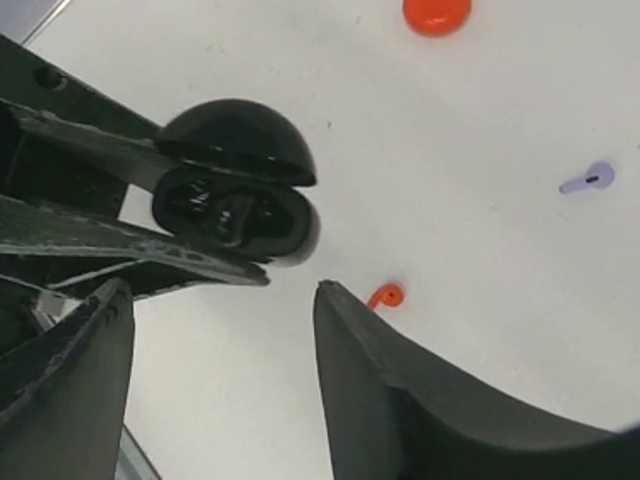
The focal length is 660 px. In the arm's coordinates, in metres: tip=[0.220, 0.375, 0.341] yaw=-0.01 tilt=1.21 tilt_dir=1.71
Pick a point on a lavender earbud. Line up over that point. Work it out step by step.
Lavender earbud: pixel (586, 180)
Where the gripper would land: (400, 378)
Offset right in the image ≈ 0.129 m
Offset up in the image ≈ 0.122 m
Image right, in the arm's axes = (cos(yaw), sin(yaw)) = (cos(-0.01), sin(-0.01)) = (1.000, -0.010)
Image up, in the arm's axes = (-sin(yaw), cos(yaw)) = (0.010, 1.000)
Move = offset right × image right + offset up × image up = 0.129 × (1.000, -0.010) + 0.122 × (0.010, 1.000) = (0.130, 0.121) m
Goal = tip + move = (0.220, 0.375) + (0.130, 0.121) = (0.350, 0.496) m
Length of the move = √(0.130² + 0.121²) = 0.178 m
Lined up already (within 0.02 m)? 0.178 ≥ 0.02, so no
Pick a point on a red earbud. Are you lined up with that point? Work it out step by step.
Red earbud: pixel (384, 296)
Where the gripper would land: (400, 378)
Offset right in the image ≈ -0.007 m
Offset up in the image ≈ 0.054 m
Image right, in the arm's axes = (cos(yaw), sin(yaw)) = (cos(-0.01), sin(-0.01)) = (1.000, -0.010)
Image up, in the arm's axes = (-sin(yaw), cos(yaw)) = (0.010, 1.000)
Move = offset right × image right + offset up × image up = -0.007 × (1.000, -0.010) + 0.054 × (0.010, 1.000) = (-0.006, 0.054) m
Goal = tip + move = (0.220, 0.375) + (-0.006, 0.054) = (0.214, 0.429) m
Length of the move = √((-0.006)² + 0.054²) = 0.054 m
Lined up (within 0.02 m)? 0.054 ≥ 0.02, so no
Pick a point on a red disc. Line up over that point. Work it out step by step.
Red disc: pixel (434, 4)
Where the gripper would land: (400, 378)
Offset right in the image ≈ 0.046 m
Offset up in the image ≈ 0.266 m
Image right, in the arm's axes = (cos(yaw), sin(yaw)) = (cos(-0.01), sin(-0.01)) = (1.000, -0.010)
Image up, in the arm's axes = (-sin(yaw), cos(yaw)) = (0.010, 1.000)
Move = offset right × image right + offset up × image up = 0.046 × (1.000, -0.010) + 0.266 × (0.010, 1.000) = (0.049, 0.266) m
Goal = tip + move = (0.220, 0.375) + (0.049, 0.266) = (0.269, 0.641) m
Length of the move = √(0.049² + 0.266²) = 0.270 m
Lined up already (within 0.02 m)? 0.270 ≥ 0.02, so no
